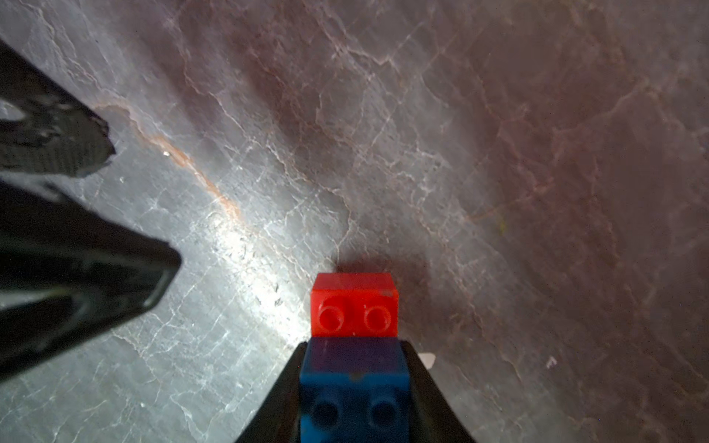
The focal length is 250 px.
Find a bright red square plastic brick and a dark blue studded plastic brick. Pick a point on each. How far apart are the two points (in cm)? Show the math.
Bright red square plastic brick: at (355, 305), depth ≈ 9.0 cm
Dark blue studded plastic brick: at (353, 383), depth ≈ 7.3 cm
Offset across the image ≈ 1.6 cm
Depth offset = 9.0 - 7.3 = 1.7 cm
Straight-line distance = √(offset across the image² + depth offset²) = √(1.6² + 1.7²) = 2.3 cm
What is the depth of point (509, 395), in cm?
12.1
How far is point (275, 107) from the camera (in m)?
0.11
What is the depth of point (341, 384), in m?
0.07
